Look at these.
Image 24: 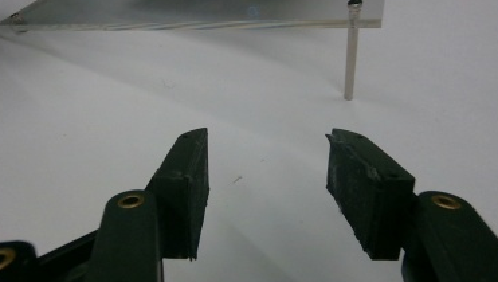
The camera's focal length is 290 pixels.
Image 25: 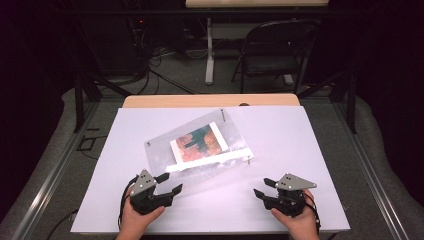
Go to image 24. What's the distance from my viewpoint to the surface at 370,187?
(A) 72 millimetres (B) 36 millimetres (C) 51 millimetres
(A)
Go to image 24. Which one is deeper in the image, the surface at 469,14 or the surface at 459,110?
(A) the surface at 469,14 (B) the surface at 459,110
(A)
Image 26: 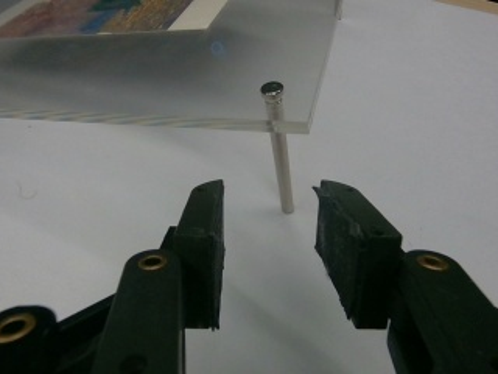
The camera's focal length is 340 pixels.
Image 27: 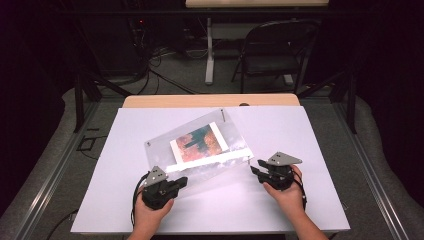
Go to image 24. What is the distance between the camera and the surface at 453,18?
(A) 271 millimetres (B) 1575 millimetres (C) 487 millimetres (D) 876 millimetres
(A)
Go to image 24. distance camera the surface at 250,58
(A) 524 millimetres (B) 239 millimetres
(B)
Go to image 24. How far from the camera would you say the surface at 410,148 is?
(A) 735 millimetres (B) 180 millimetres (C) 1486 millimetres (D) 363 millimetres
(B)
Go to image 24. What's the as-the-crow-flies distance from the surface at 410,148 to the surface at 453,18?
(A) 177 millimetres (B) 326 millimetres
(A)
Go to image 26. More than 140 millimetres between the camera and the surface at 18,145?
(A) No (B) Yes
(B)
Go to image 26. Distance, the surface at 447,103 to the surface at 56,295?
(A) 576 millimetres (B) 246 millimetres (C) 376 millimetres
(B)
